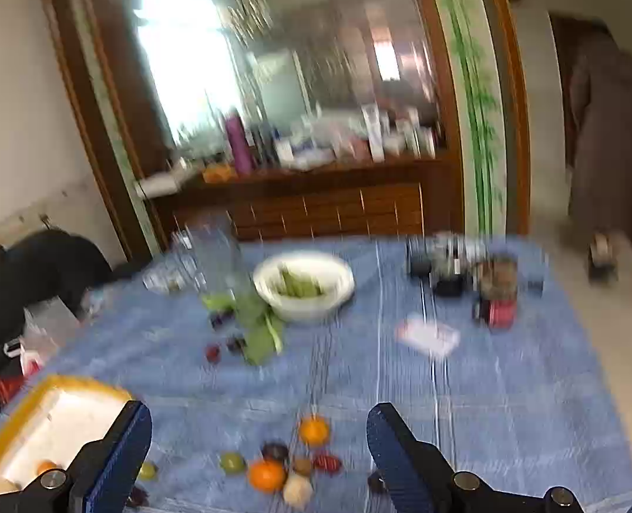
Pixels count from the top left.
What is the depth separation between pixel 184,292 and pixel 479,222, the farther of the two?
63 cm
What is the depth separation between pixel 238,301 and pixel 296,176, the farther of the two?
62 cm
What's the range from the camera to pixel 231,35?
119 cm
